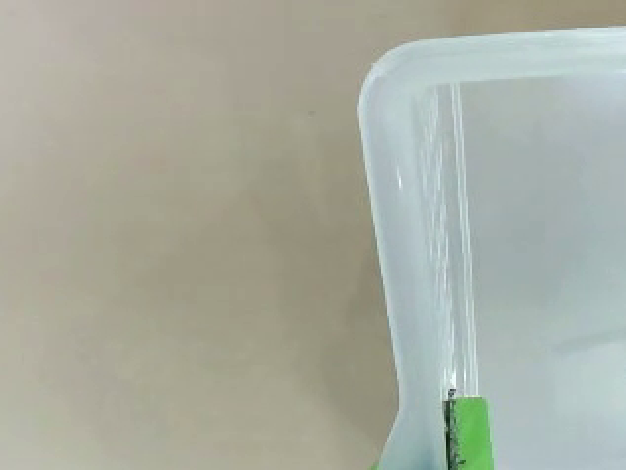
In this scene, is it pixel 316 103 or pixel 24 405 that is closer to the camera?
pixel 316 103

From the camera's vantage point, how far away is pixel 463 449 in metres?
0.125

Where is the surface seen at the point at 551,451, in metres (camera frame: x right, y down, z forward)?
(0.079, 0.073, 0.224)

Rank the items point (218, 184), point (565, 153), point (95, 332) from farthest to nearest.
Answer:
point (95, 332) > point (218, 184) > point (565, 153)

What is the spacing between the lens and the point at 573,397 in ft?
0.701

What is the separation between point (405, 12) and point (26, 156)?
0.134 metres

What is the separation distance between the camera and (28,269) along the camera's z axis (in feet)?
0.809

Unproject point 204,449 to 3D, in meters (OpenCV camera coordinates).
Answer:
(-0.043, 0.080, 0.261)

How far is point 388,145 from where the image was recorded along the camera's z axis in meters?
0.114

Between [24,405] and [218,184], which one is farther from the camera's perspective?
[24,405]

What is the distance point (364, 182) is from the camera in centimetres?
20.2

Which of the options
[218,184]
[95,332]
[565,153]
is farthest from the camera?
[95,332]

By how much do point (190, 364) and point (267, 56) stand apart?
11.1cm

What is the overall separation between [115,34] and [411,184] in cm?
12.6

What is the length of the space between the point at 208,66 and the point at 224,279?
0.067m

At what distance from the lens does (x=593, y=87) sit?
0.571 ft

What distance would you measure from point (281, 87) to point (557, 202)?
8.3cm

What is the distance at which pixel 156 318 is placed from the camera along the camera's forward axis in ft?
0.792

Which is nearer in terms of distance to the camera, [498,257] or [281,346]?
[498,257]

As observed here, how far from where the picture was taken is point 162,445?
0.266 meters

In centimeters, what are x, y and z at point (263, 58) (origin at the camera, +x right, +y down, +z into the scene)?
(-1.4, -4.9, 19.5)

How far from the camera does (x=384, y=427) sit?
236 mm

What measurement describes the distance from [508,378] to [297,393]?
0.071 meters
